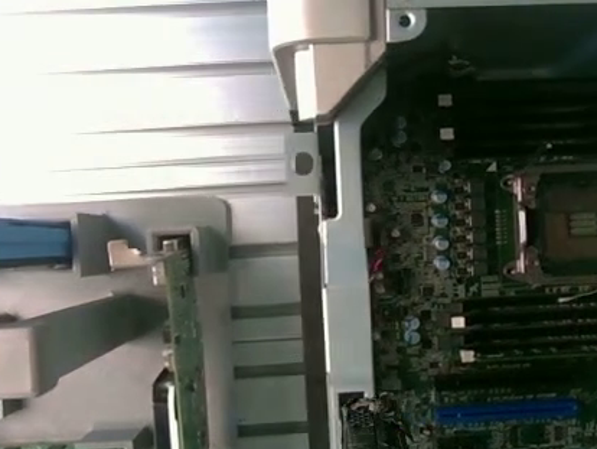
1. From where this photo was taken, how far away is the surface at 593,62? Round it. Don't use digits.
thirteen inches
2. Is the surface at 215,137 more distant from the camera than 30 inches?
no
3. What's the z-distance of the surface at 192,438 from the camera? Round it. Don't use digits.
twelve inches
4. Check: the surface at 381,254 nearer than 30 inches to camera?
yes
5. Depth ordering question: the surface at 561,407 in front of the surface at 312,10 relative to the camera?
no
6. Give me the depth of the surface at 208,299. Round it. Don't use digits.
fifteen inches
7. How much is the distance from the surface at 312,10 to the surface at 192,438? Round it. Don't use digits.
nine inches
